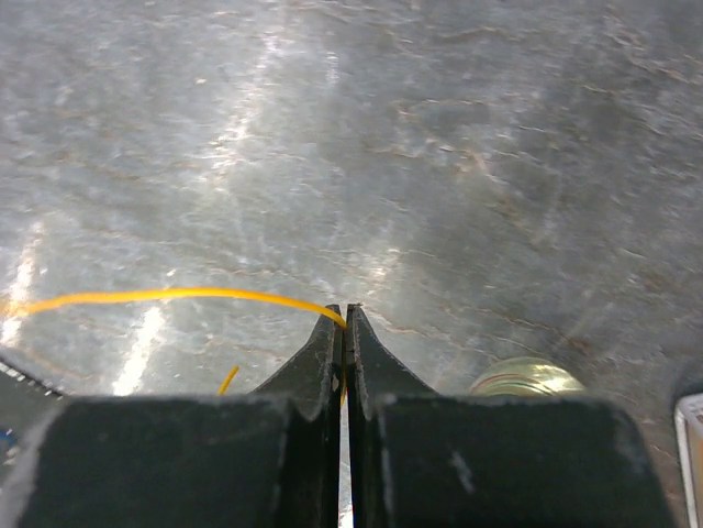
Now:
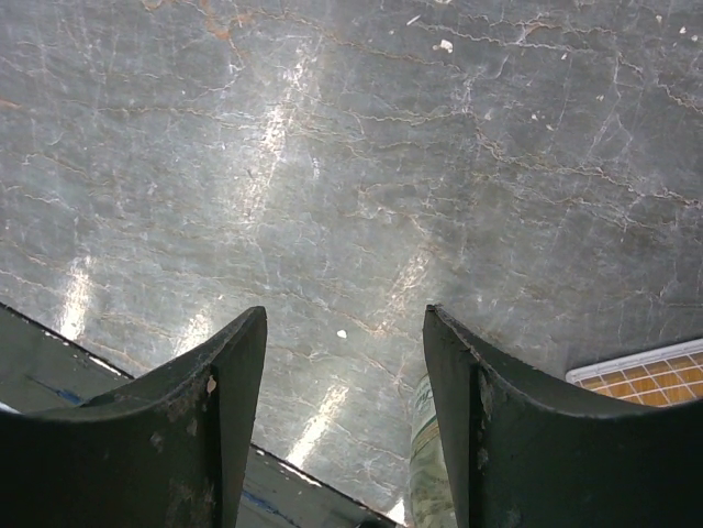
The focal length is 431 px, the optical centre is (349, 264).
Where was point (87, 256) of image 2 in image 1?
out of view
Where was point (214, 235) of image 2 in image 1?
[163, 176]
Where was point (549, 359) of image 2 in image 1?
[653, 379]
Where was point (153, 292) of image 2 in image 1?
[68, 261]
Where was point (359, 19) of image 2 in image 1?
out of view
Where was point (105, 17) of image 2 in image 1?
out of view
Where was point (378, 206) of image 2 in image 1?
[427, 137]
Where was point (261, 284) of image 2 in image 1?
[234, 255]
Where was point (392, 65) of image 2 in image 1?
out of view
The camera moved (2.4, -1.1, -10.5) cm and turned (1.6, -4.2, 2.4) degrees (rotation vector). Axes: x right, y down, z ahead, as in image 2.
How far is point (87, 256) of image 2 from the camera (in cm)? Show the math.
Same point in image 1: out of view, so can't triangulate
Depth by eye ≈ 34.4 cm
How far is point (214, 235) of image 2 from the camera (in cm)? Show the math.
Same point in image 1: (163, 176)
Lens distortion: small
Without the rotation = (163, 176) rotated by (-1.6, 4.2, -2.4) degrees = (197, 198)
Parallax in y = 198 - 235 = -37 px
Pixels from centre = 198 - 264 = -66 px
Depth = (focal length · move down - pixels from centre · move ahead) / parallax = (431 · (-1.1) - (-66) · (-10.5)) / (-37) = (-474.1 - 693) / (-37) = -1167.1 / (-37) = 31.5 cm
